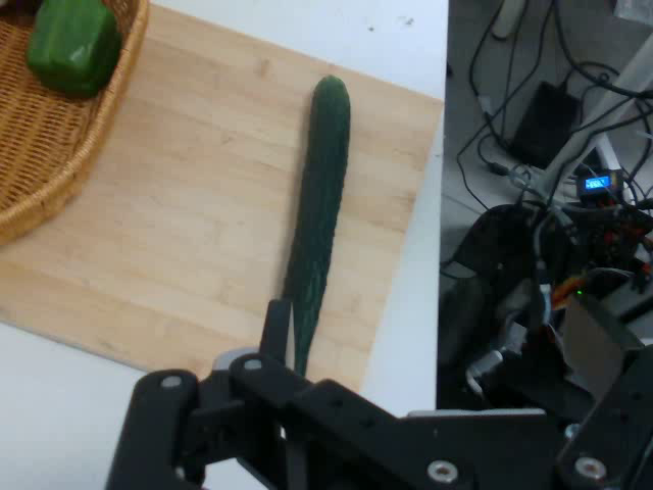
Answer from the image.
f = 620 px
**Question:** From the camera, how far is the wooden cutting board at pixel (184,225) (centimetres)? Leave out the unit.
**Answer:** 55.3

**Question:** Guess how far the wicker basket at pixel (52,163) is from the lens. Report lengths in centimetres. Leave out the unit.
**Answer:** 55.5

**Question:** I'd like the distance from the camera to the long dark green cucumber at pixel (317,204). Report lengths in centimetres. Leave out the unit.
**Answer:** 54.9

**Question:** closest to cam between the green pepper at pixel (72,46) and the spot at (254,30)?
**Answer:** green pepper at pixel (72,46)

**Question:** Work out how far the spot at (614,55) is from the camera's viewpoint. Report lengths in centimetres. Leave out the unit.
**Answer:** 195.7

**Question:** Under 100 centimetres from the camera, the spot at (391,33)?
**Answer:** yep

